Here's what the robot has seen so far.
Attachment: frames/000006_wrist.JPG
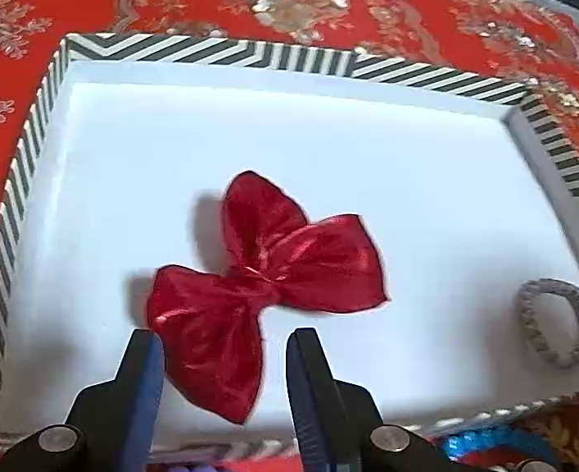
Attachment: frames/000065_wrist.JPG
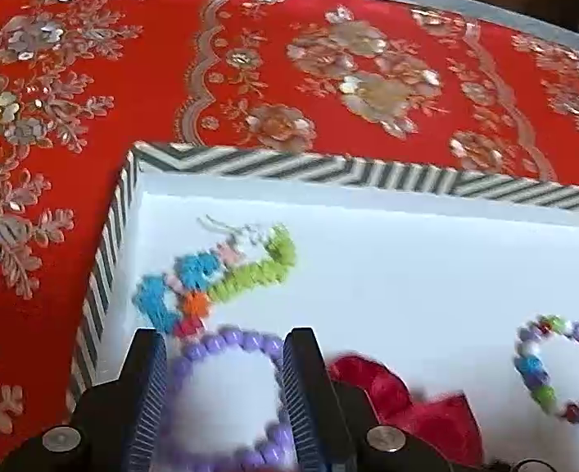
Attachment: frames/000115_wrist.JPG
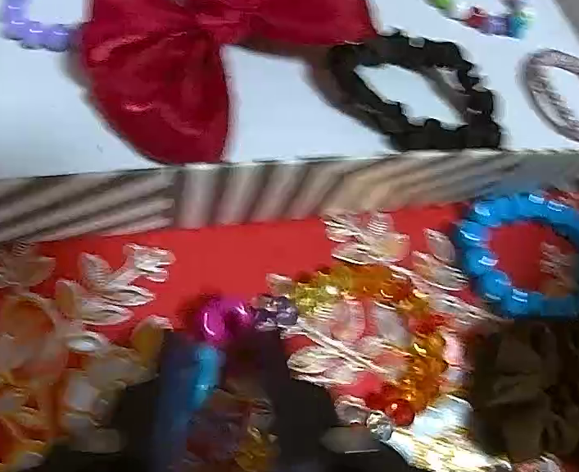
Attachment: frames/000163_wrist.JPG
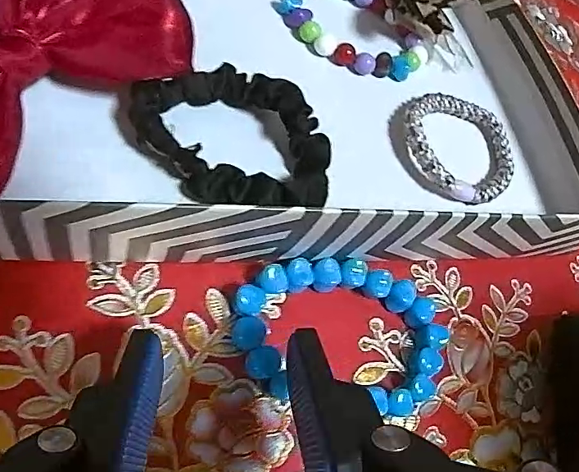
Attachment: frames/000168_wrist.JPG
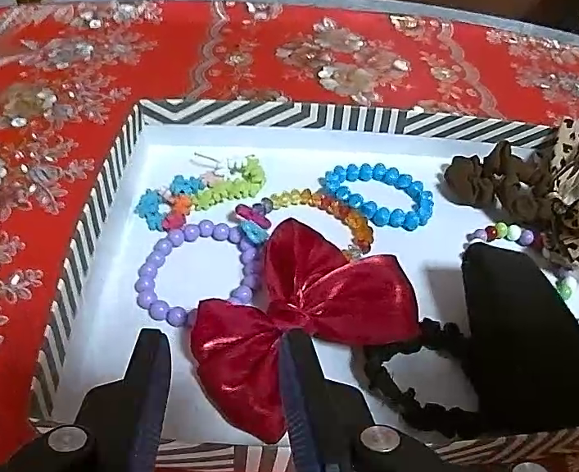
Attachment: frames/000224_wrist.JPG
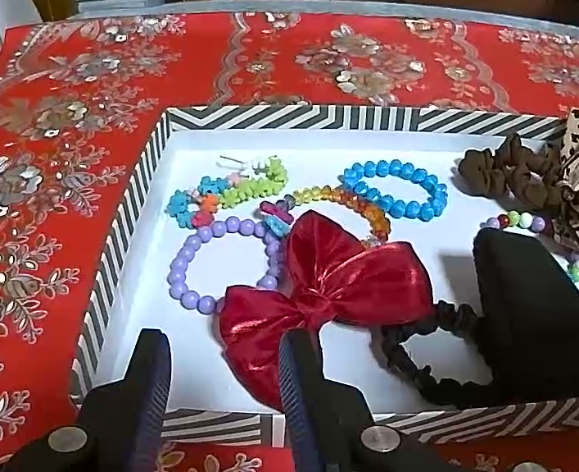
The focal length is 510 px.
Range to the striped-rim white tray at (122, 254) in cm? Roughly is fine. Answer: 26 centimeters
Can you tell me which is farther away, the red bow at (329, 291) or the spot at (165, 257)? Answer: the spot at (165, 257)
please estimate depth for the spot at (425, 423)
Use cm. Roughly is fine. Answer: 18 centimeters
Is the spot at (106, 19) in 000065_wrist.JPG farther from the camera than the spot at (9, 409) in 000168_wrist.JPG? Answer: yes
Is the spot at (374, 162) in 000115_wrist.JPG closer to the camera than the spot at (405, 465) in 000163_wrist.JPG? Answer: no
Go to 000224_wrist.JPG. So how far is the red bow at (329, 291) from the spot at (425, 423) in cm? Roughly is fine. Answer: 8 centimeters
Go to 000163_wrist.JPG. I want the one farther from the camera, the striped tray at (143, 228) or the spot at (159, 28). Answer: the spot at (159, 28)
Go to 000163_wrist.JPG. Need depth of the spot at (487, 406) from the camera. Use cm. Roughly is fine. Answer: 16 centimeters
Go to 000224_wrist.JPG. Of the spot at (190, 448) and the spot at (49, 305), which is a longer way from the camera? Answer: the spot at (49, 305)
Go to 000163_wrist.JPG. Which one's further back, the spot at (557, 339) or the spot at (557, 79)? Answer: the spot at (557, 79)
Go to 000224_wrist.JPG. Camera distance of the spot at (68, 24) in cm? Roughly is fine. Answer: 55 centimeters
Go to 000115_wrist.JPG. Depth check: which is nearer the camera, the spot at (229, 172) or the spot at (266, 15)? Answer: the spot at (229, 172)
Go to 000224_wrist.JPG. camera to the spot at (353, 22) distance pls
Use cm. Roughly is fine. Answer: 55 centimeters
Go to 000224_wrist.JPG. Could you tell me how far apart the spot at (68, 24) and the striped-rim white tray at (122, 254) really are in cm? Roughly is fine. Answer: 44 centimeters
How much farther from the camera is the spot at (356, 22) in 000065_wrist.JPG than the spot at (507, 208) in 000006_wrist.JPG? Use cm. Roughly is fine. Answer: 14 centimeters
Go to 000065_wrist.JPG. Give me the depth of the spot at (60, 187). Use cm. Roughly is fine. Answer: 26 centimeters
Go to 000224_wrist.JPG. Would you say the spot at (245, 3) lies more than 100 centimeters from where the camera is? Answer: no
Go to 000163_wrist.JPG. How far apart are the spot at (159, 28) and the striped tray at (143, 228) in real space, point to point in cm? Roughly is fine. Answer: 8 centimeters
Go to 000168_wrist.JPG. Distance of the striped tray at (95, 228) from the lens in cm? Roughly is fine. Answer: 25 centimeters
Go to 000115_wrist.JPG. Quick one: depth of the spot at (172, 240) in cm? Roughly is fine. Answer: 14 centimeters
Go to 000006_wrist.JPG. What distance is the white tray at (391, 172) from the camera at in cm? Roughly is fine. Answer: 29 centimeters
